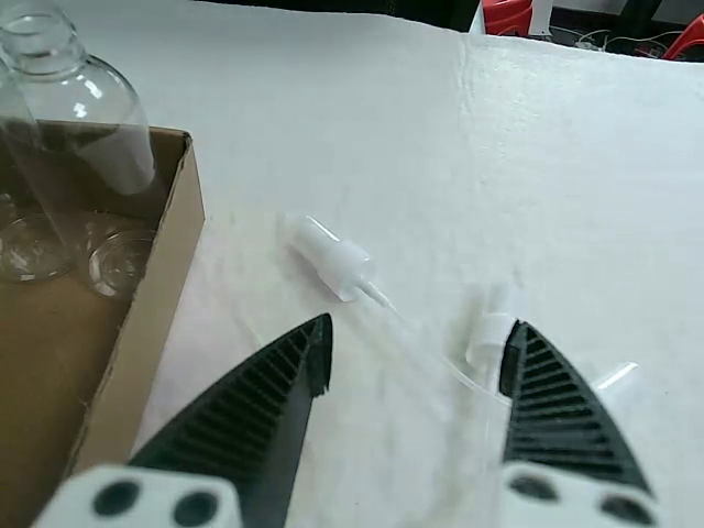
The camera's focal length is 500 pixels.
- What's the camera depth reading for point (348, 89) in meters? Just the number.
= 0.317
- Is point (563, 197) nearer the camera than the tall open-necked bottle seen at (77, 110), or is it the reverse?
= tall open-necked bottle seen at (77, 110)
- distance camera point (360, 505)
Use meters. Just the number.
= 0.175
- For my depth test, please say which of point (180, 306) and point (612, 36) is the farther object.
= point (612, 36)
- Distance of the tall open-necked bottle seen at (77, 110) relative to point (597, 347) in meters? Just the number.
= 0.220
